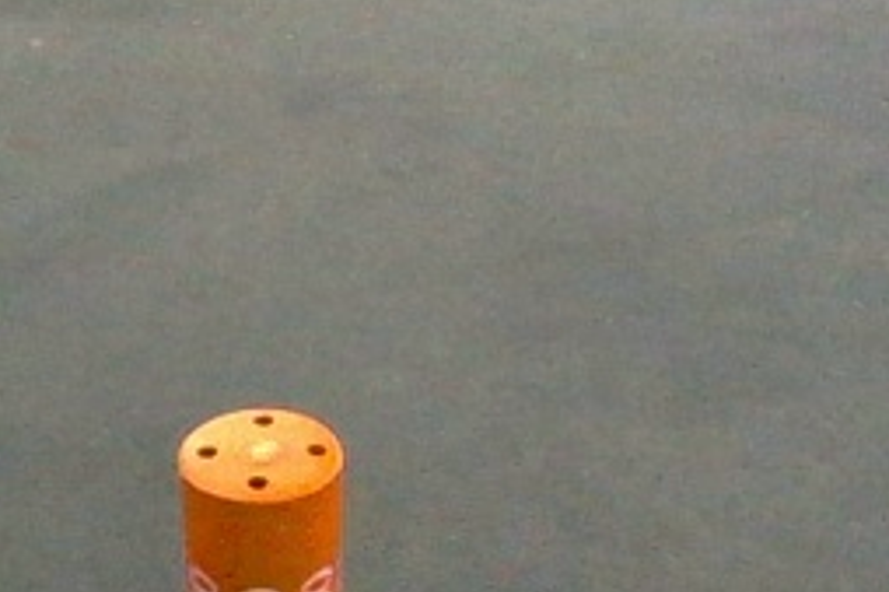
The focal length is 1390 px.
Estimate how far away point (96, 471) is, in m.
0.52
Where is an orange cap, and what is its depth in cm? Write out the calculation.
Pixel: (267, 569)
Endpoints: (187, 567), (341, 567)
Span in the image = 341 - 187 = 154 px
Actual span ≈ 4.3 cm
Distance = focal length × actual span / span in the image = 1390 × 4.3 / 154 = 38.8 cm
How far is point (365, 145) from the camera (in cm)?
82.8
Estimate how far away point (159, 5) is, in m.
1.09
